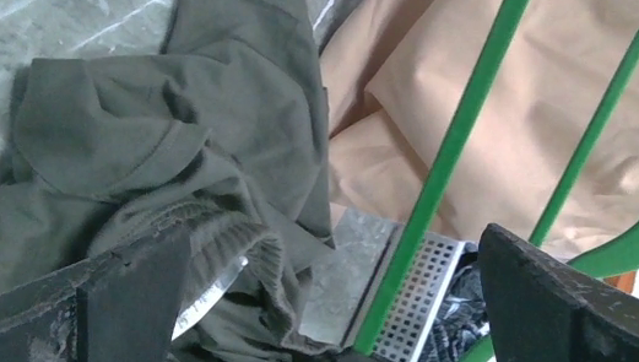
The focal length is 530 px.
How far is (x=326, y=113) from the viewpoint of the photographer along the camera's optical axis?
0.407 metres

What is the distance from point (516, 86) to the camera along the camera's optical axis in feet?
1.294

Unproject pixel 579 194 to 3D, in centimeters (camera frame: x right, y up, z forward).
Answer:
(18.7, -1.0, 36.7)

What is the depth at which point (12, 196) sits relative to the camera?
0.249 metres

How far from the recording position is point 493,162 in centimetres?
38.4

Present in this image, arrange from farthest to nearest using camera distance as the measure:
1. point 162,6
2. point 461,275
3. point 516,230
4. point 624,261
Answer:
point 461,275 → point 516,230 → point 162,6 → point 624,261

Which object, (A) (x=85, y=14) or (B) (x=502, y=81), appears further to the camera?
(B) (x=502, y=81)

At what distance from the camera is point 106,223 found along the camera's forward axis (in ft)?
0.857

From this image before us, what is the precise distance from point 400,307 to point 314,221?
26.2cm

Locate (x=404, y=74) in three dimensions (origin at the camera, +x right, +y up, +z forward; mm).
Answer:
(66, 83, 407)

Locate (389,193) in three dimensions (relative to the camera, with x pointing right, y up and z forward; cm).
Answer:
(6.0, -1.0, 44.9)

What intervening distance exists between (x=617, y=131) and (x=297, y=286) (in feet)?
0.859

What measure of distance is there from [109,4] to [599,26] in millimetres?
328

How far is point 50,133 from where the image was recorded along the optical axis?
0.795 ft

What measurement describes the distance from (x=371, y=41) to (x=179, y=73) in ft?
0.614

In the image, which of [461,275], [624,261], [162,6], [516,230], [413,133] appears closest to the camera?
[624,261]

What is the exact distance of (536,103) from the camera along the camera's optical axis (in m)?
0.392

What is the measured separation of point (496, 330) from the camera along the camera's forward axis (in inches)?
5.03

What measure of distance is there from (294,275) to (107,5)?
0.232 m

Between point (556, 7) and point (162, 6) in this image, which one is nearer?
point (162, 6)

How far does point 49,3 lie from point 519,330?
25.8 cm

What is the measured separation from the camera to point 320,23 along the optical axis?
1.475 ft
